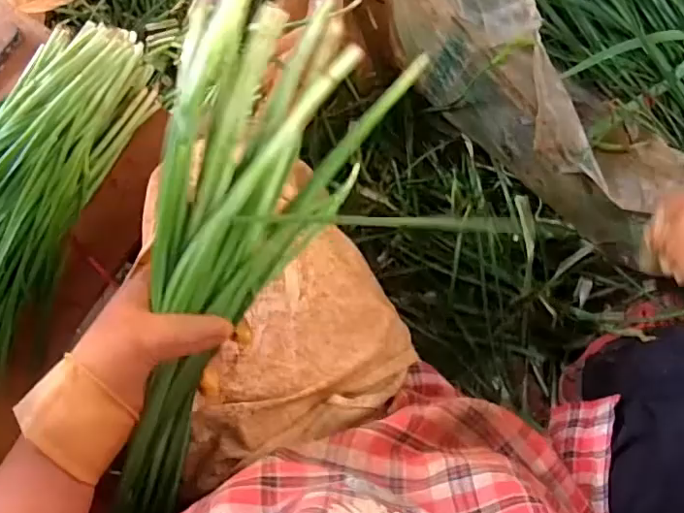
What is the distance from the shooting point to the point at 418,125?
0.819 metres

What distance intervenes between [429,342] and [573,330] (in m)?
0.190

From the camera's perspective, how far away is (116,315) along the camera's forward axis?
1.057 feet

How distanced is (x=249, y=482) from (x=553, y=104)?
0.408 metres

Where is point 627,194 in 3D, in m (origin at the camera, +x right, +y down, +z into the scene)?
(0.281, -0.064, 0.538)

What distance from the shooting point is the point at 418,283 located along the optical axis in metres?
0.731

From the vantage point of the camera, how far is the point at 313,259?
447 millimetres

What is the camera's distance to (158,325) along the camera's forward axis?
318 millimetres

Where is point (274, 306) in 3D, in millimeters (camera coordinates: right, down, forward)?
(-48, 36, 420)

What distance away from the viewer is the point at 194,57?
1.063ft

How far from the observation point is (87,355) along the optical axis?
0.311 metres

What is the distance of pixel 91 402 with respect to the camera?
0.307 m

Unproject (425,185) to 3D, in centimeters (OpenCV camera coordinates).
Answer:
(11.1, -9.5, 78.5)

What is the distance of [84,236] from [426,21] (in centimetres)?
42.6

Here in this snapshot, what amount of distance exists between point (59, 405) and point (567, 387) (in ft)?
2.084

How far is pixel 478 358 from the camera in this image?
0.723 metres
